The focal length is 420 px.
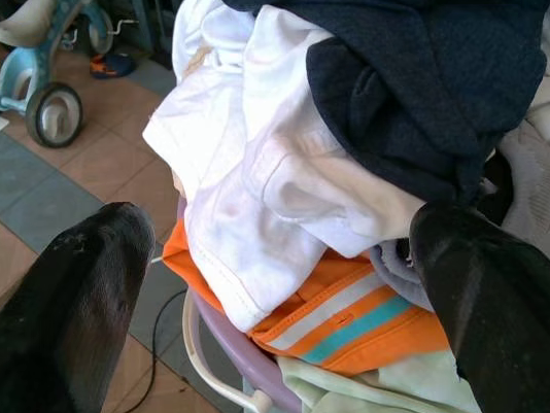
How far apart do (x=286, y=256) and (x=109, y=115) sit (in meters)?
1.002

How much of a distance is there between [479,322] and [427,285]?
0.066ft

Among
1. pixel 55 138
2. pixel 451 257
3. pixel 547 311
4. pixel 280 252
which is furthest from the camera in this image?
pixel 55 138

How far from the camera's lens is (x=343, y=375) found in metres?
0.219

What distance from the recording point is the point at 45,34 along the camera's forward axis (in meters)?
0.988

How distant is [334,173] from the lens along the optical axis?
16.2 centimetres

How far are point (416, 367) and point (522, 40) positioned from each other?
157mm

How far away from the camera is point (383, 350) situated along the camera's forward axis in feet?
0.692

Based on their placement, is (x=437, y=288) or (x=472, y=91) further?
(x=472, y=91)

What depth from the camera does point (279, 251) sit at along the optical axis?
8.12 inches

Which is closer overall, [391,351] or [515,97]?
[515,97]

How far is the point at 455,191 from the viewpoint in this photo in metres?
0.175

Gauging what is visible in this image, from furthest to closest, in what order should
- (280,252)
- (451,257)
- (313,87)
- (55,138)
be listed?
(55,138) → (280,252) → (313,87) → (451,257)

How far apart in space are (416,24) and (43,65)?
1.079 m

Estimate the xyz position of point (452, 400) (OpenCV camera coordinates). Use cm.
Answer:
(8.7, 9.5, 20.7)

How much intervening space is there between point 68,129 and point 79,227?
41.64 inches

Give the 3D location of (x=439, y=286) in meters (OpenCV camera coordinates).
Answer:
(0.034, 0.017, 0.089)

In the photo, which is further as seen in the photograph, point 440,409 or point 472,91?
point 440,409

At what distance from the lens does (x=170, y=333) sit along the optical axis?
2.693ft

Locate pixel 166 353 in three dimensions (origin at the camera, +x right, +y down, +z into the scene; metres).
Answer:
(-0.213, 0.288, 0.806)

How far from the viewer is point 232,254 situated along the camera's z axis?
0.219 metres

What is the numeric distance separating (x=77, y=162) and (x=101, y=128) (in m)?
0.111

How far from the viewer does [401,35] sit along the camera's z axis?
168 mm
